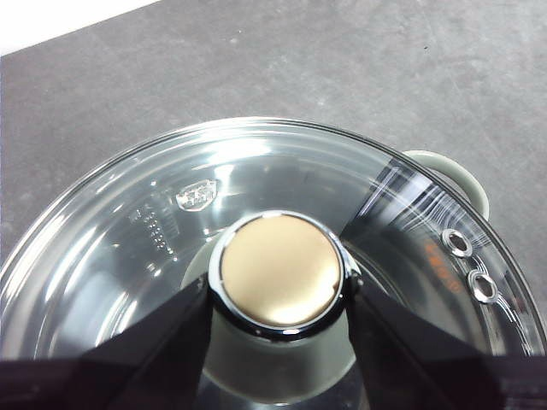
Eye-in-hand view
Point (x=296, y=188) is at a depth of 23.4 cm.
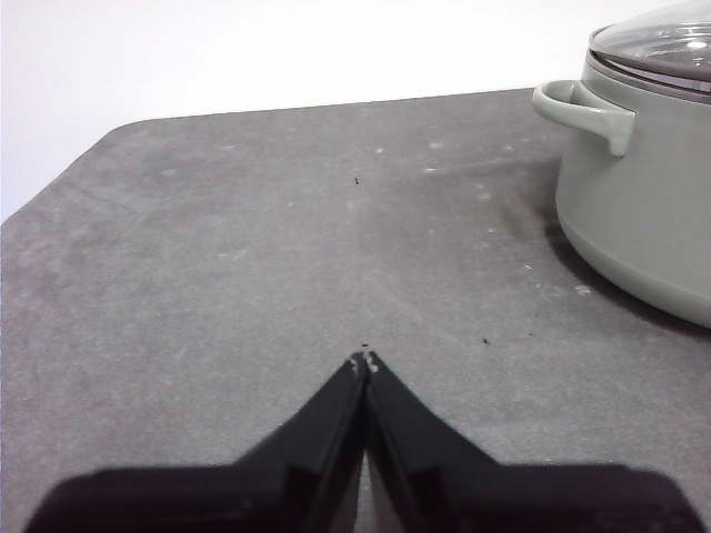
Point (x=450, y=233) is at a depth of 41.4 cm.
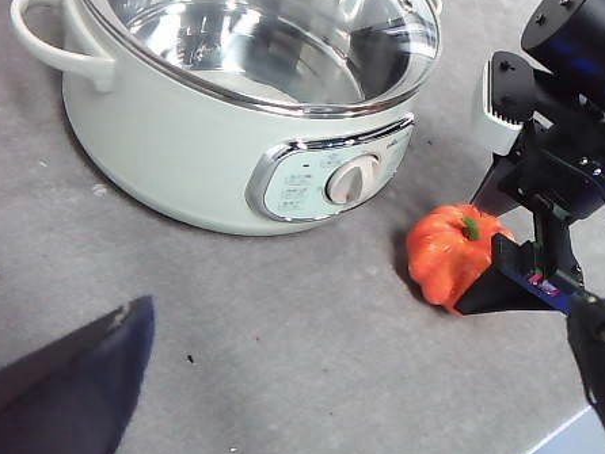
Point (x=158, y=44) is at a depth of 45.8 cm.
